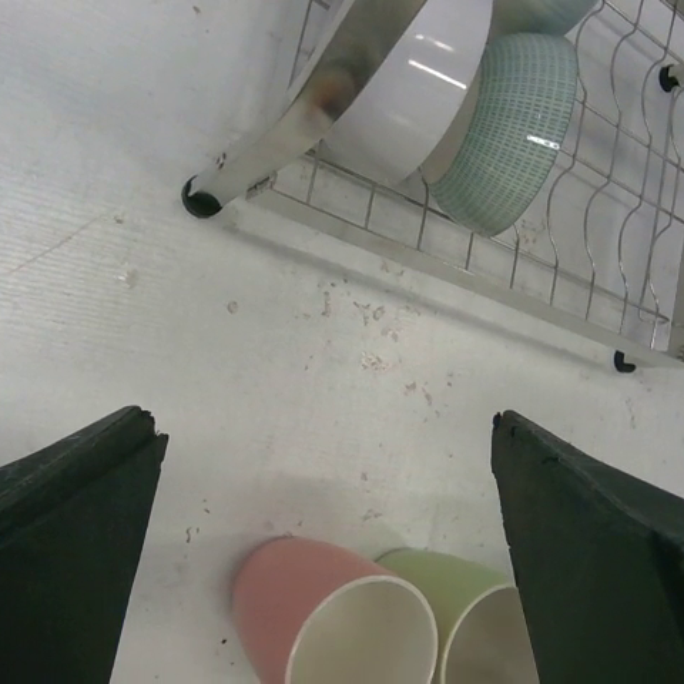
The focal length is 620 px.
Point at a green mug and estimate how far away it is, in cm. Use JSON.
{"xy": [486, 654], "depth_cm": 36.4}
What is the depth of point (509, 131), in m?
0.302
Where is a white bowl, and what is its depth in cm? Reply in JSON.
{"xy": [385, 134], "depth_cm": 27.5}
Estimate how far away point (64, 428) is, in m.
0.313
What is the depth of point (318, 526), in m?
0.384
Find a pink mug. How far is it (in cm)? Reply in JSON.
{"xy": [294, 584], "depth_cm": 29.6}
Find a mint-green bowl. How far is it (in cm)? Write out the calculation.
Location: (486, 188)
Edge pixels: (459, 221), (558, 37)
Size in pixels = sqrt((558 - 459)**2 + (221 - 37)**2) = 209 px
True size ~ 10.5 cm
Depth = focal length * true size / size in pixels = 620 * 10.5 / 209 = 31.1 cm
